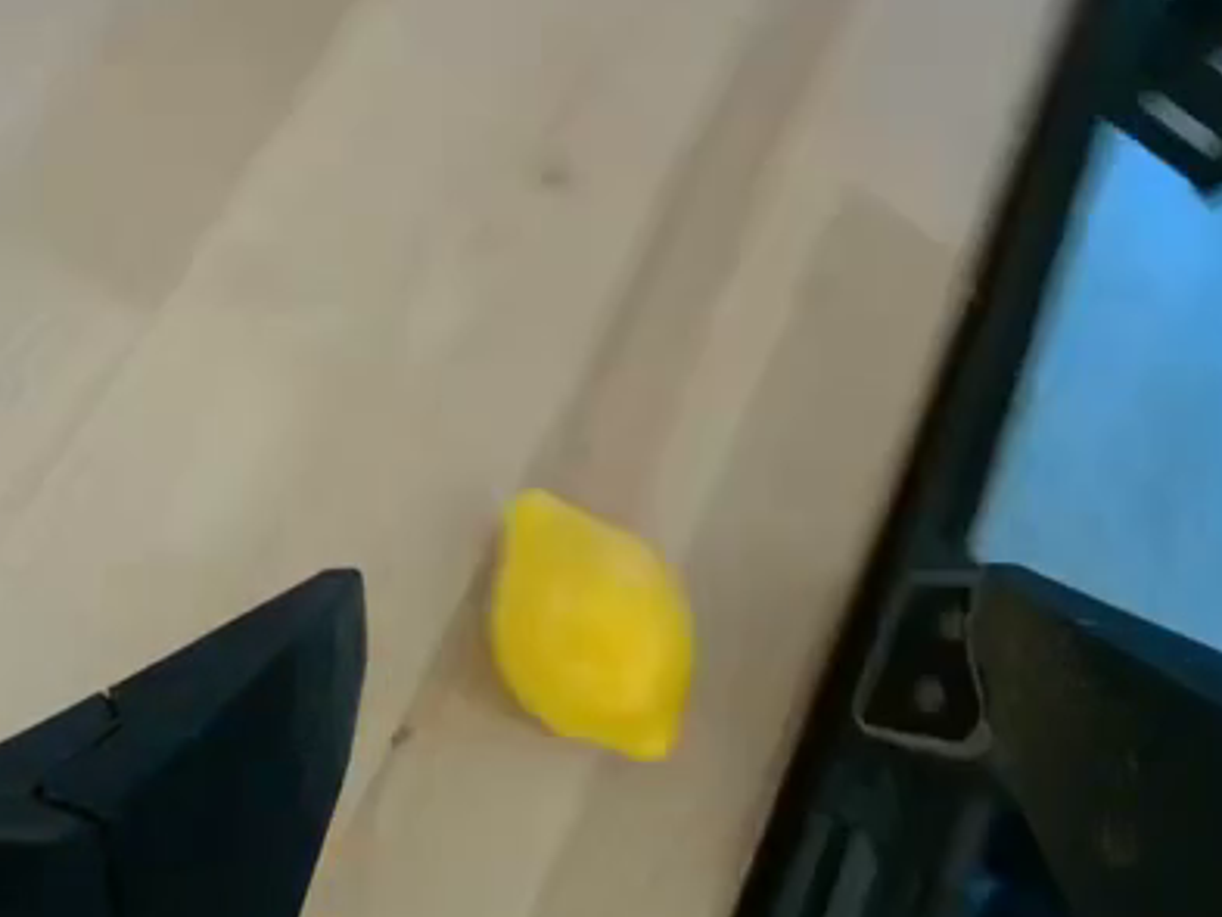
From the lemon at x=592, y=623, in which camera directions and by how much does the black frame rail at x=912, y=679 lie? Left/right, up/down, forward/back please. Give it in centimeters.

8.0 cm to the right, 2.0 cm down, 3.3 cm forward

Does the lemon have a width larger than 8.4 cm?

no

